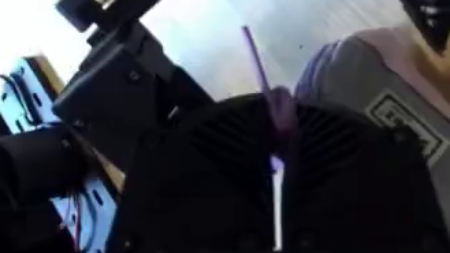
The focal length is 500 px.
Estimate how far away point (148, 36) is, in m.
0.22
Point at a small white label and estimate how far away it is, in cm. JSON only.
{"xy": [390, 111], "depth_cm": 25.0}
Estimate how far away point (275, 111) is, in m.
0.17
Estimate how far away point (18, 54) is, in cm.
48.9
